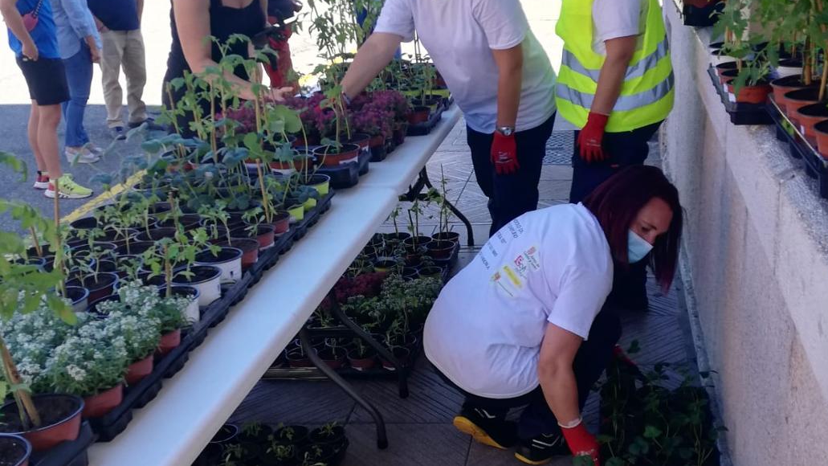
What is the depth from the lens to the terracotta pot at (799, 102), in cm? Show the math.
Edge pixels: (786, 115), (817, 88)
Actual size across the view ≈ 9.0 cm
Apparent size = sqrt((817 - 786)^2 + (115 - 88)^2) = 41 px
Focal length ≈ 850 px
Distance from the camera = focal length * actual size / apparent size = 850 * 9.0 / 41 = 186.6 cm
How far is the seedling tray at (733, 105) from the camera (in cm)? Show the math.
Edge pixels: (707, 71), (772, 117)
Actual size across the view ≈ 20.2 cm
Apparent size = sqrt((772 - 707)^2 + (117 - 71)^2) = 80 px
Distance from the camera = focal length * actual size / apparent size = 850 * 20.2 / 80 = 214.6 cm
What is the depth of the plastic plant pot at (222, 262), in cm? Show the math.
Edge pixels: (196, 261), (242, 261)
Actual size across the view ≈ 11.7 cm
Apparent size = 242 - 196 = 46 px
Distance from the camera = focal length * actual size / apparent size = 850 * 11.7 / 46 = 216.2 cm
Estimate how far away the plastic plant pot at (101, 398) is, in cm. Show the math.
Edge pixels: (83, 410), (123, 394)
Actual size across the view ≈ 8.0 cm
Apparent size = sqrt((123 - 83)^2 + (410 - 394)^2) = 43 px
Distance from the camera = focal length * actual size / apparent size = 850 * 8.0 / 43 = 158.1 cm
